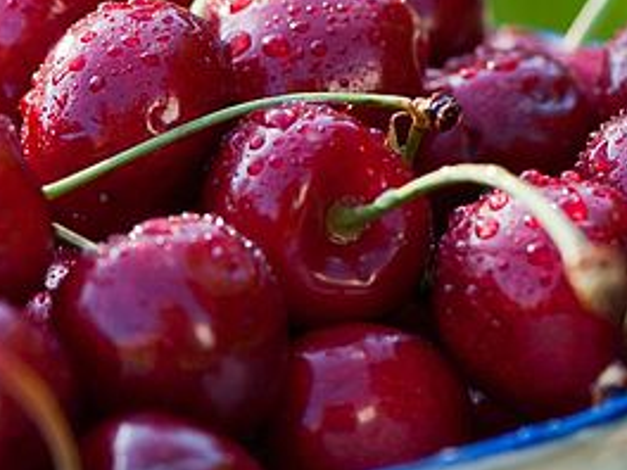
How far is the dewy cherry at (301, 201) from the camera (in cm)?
42.6
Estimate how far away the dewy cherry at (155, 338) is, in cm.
41.0
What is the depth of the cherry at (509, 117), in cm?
46.2
